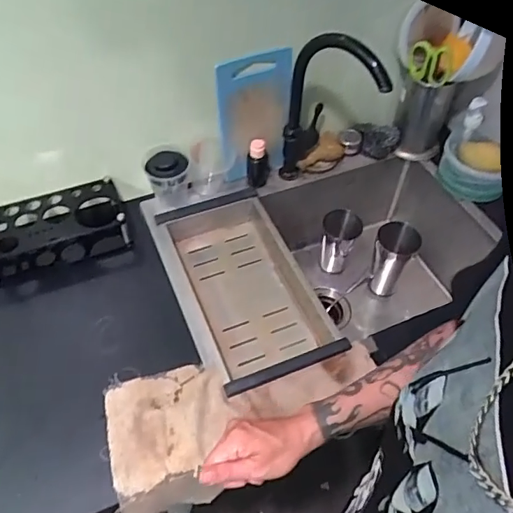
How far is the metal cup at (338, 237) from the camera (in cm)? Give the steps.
Edges: (343, 208), (338, 273)
Physical span ≈ 14.5 cm
Span in the image = √((343 − 338)² + (273 − 208)²) = 65 px
Focal length ≈ 490 px
Distance from the camera = focal length × physical span ÷ span in the image = 490 × 14.5 ÷ 65 = 109.3 cm
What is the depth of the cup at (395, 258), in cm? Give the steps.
Edges: (412, 225), (371, 291)
Physical span ≈ 16.5 cm
Span in the image = √((412 − 371)² + (291 − 225)²) = 78 px
Distance from the camera = focal length × physical span ÷ span in the image = 490 × 16.5 ÷ 78 = 103.7 cm
